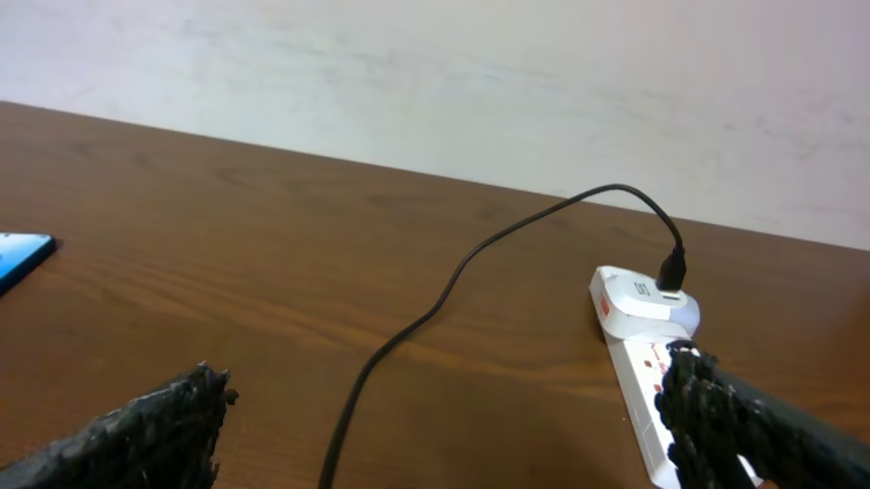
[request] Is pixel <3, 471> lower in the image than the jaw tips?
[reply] Yes.
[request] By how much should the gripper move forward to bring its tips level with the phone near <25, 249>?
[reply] 24.9 cm.
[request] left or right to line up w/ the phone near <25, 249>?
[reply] Left.
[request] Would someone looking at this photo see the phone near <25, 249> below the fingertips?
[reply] No.
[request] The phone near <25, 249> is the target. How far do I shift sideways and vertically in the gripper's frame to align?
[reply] 33.4 cm to the left / 8.2 cm down.
